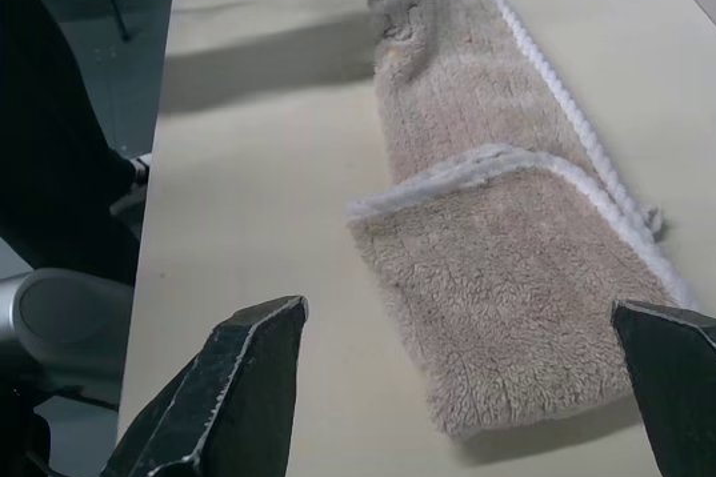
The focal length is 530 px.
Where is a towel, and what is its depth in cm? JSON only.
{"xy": [502, 244], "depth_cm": 25.2}
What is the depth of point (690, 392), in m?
0.08
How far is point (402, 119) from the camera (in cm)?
30.9
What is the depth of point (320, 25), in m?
0.36
